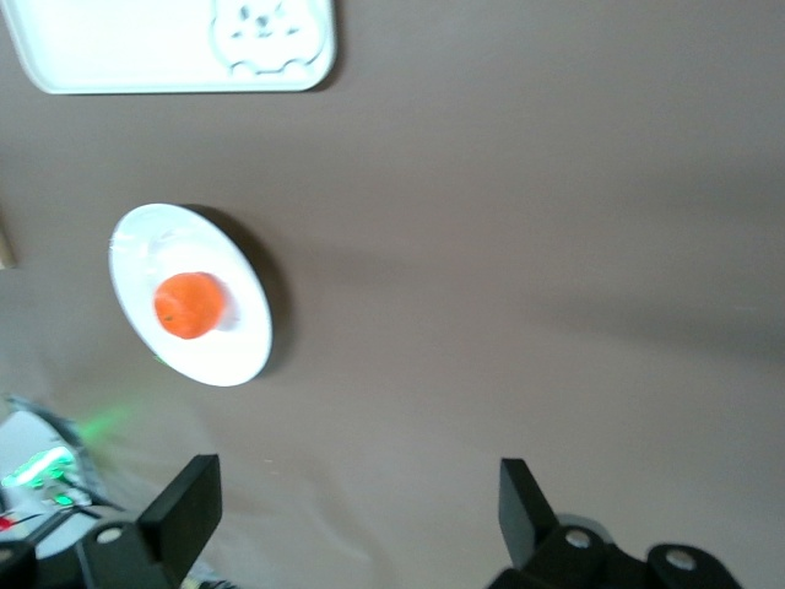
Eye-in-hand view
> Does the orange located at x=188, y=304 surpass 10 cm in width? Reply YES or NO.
NO
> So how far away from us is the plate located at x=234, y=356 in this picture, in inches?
21.8 in
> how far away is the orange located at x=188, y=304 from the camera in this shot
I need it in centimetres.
50.2 cm
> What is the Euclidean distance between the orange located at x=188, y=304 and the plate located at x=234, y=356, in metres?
0.087 m
